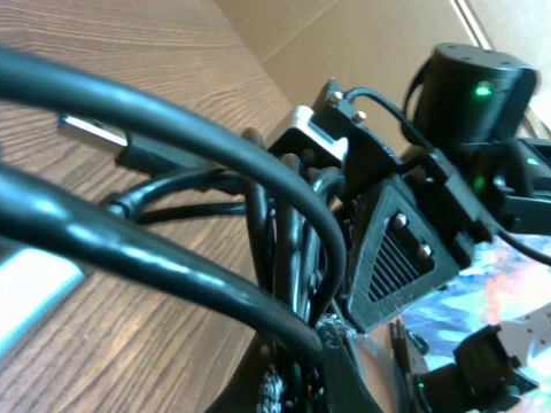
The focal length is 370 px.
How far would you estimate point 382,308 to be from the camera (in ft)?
0.542

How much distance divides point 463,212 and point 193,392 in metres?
0.209

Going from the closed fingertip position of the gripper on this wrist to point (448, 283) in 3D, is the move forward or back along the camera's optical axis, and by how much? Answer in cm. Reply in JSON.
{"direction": "forward", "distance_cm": 8.8}

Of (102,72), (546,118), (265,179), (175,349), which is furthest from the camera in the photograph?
(546,118)

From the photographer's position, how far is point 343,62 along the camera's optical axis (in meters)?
0.860

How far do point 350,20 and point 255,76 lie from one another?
0.253m

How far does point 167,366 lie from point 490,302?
107.4cm

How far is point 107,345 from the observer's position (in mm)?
229

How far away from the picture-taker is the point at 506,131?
23.5 cm

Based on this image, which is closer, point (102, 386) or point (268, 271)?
point (268, 271)

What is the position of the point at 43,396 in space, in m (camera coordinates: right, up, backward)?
(-0.113, -0.093, -0.190)

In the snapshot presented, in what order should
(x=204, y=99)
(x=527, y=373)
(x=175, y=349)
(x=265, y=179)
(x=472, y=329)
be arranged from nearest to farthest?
(x=265, y=179)
(x=175, y=349)
(x=527, y=373)
(x=204, y=99)
(x=472, y=329)

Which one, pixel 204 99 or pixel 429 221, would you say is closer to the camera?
pixel 429 221

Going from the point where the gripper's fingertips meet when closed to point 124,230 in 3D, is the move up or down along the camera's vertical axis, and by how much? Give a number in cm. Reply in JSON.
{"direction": "up", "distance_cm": 3.1}

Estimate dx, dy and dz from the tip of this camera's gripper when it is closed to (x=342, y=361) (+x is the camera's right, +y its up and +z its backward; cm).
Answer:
(0.6, 0.4, 2.5)

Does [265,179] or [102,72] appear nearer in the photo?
[265,179]

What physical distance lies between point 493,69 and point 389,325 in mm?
528

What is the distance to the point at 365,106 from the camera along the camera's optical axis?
2.907 feet

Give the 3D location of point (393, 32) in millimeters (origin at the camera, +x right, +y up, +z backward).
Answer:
(264, 390, -814)

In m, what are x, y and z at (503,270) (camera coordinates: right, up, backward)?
(0.647, -0.181, -1.006)

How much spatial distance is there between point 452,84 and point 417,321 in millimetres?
1041

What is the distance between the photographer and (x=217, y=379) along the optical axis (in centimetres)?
28.1

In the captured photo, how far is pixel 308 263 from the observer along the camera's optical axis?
0.307 feet

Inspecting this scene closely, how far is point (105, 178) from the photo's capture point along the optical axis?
0.302 metres

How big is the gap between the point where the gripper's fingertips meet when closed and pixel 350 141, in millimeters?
138

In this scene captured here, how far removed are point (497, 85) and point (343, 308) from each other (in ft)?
0.557

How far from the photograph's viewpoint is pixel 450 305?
107.5cm
